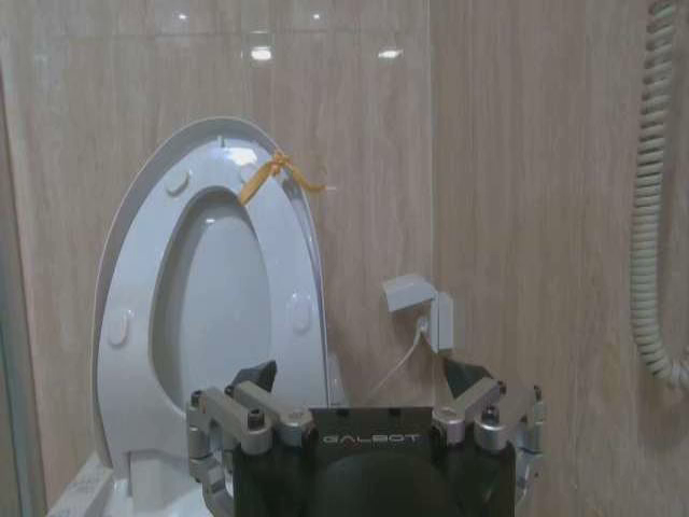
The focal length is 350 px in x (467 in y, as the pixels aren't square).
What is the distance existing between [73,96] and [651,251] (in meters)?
1.107

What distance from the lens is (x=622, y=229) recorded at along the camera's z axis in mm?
345

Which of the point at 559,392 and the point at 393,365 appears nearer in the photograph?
the point at 559,392

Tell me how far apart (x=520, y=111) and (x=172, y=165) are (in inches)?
22.70

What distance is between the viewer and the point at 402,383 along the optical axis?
3.130 feet

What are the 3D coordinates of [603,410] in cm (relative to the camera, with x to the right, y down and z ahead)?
(27.8, 12.2, 37.3)

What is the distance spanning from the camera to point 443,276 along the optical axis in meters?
0.871

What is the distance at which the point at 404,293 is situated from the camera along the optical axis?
0.816 m

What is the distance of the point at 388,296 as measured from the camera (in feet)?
2.678

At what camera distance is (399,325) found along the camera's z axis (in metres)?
0.950

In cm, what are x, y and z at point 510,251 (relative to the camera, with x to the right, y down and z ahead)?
(26.1, -1.1, 55.2)

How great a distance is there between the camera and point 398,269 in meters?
0.945

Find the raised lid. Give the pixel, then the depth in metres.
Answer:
(140, 292), 0.570 metres

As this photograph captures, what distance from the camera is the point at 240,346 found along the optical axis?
24.66 inches

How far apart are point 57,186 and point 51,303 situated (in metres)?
0.226

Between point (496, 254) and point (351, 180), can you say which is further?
point (351, 180)

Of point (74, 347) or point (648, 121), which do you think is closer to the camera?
point (648, 121)
